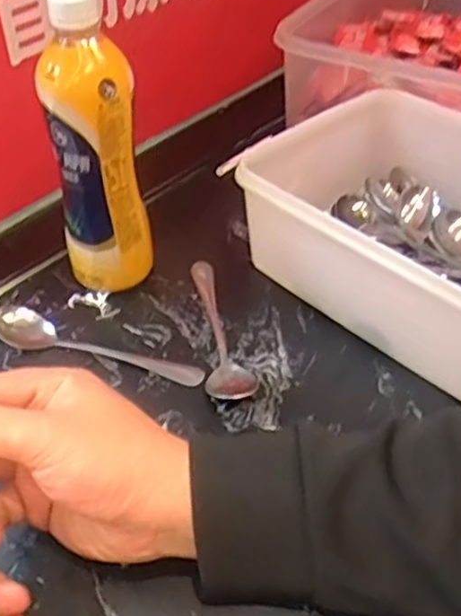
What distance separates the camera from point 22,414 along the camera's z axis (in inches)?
13.09

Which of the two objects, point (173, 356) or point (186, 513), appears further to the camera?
point (173, 356)

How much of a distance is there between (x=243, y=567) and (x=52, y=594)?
113 millimetres

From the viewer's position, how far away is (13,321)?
510 millimetres

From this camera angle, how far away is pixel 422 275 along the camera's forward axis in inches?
16.77

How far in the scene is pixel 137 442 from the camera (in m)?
0.339

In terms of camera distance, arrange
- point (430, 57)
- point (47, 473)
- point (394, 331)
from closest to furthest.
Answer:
point (47, 473)
point (394, 331)
point (430, 57)

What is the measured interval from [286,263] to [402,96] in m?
0.185

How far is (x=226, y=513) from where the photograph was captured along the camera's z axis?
13.21 inches

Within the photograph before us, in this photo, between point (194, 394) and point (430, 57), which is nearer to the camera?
point (194, 394)

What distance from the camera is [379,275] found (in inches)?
18.00

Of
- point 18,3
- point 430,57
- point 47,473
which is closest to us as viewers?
point 47,473

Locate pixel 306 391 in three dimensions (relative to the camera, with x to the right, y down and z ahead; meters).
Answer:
(0.053, 0.059, 0.480)

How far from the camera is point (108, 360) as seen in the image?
504 millimetres

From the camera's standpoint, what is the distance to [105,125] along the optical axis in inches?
18.37

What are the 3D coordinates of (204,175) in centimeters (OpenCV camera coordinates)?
(-2.7, -13.3, 69.8)

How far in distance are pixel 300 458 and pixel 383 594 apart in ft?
0.246

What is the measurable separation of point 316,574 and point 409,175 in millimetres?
423

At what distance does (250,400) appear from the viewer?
47.2cm

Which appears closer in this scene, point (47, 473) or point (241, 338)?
point (47, 473)

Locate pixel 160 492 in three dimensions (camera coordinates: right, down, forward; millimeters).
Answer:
(-34, 90, 329)

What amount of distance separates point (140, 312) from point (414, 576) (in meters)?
0.303

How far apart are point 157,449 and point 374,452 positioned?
110 mm
